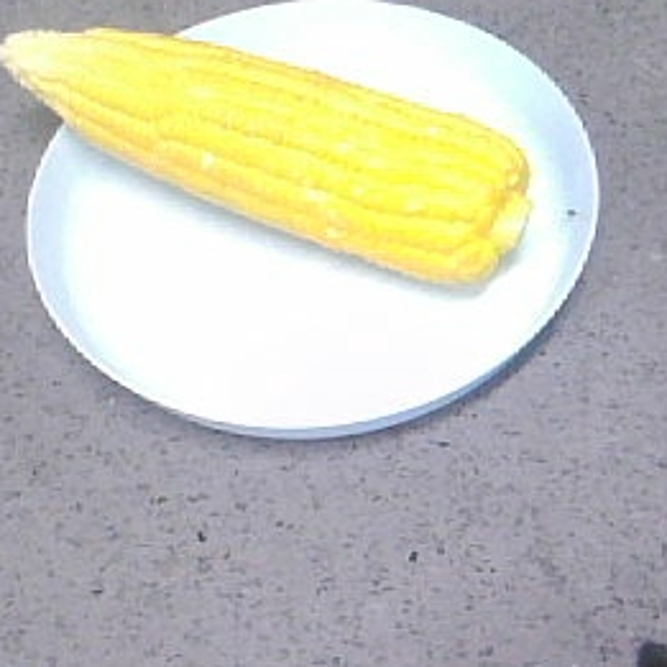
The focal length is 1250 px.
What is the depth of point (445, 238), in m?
0.370
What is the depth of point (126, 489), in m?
0.371
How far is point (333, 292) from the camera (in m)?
0.400
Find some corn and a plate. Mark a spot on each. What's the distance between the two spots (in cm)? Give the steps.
Corn: at (277, 152), depth ≈ 37.8 cm
Plate: at (274, 346), depth ≈ 39.0 cm
Difference in the image plane ≈ 5.7 cm
Depth difference = 39.0 − 37.8 = 1.2 cm
Total distance = √(difference in the image plane² + depth difference²) = √(5.7² + 1.2²) = 5.8 cm
